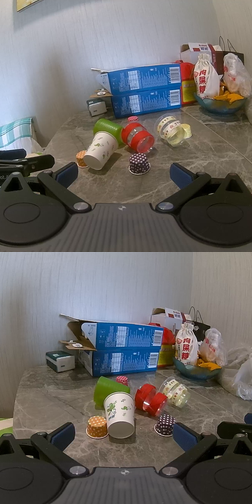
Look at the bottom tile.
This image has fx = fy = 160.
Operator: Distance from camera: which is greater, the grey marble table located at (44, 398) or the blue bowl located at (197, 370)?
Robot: The blue bowl
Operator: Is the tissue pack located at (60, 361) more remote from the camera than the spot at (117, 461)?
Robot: Yes
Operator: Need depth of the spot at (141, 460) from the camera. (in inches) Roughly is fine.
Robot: 10 inches
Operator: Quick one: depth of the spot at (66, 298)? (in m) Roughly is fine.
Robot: 0.63 metres
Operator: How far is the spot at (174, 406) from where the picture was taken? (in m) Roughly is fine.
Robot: 0.42 metres
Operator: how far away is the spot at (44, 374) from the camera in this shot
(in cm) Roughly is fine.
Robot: 56 centimetres
